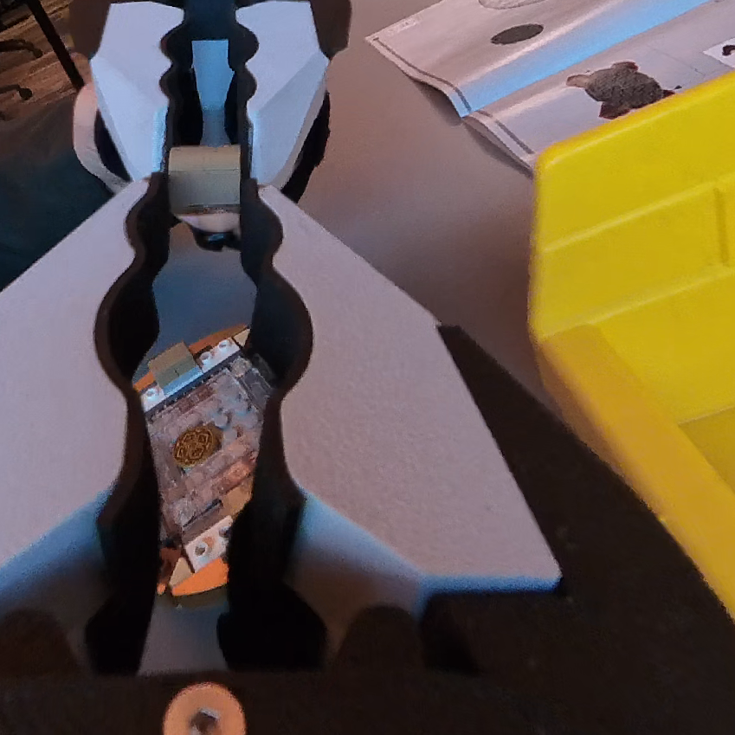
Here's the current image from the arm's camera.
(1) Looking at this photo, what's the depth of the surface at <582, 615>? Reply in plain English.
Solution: I'd say 71 mm.
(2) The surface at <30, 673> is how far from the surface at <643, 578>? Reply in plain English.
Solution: The distance is about 55 mm.
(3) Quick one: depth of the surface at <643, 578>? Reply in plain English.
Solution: Estimated at 75 mm.
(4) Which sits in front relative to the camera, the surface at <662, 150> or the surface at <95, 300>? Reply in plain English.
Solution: The surface at <95, 300> is the nearer one.
